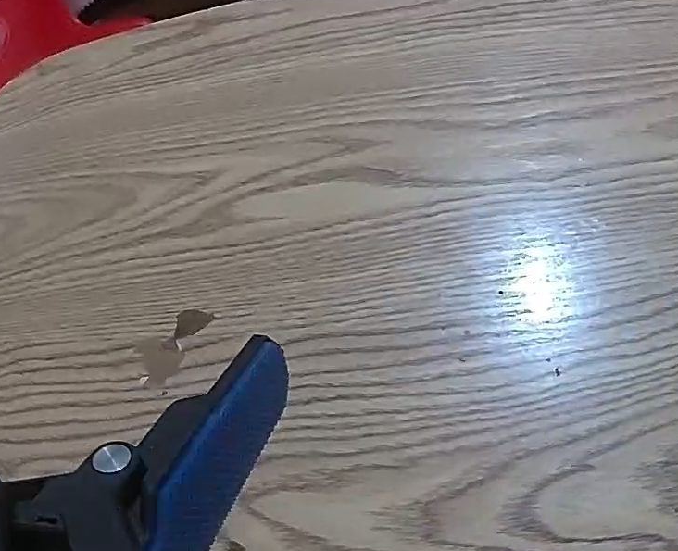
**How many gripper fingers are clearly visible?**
Just one

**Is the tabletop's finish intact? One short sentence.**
No, it has a damaged patch where the surface looks chipped or peeled.

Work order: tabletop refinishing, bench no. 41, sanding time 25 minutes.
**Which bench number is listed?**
The work order lists bench number 41.

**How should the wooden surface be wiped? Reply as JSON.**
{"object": "wooden surface", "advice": "Wipe gently with a soft cloth, taking care around the worn patch."}

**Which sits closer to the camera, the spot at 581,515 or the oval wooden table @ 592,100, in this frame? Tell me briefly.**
The spot at 581,515 is the nearer one.

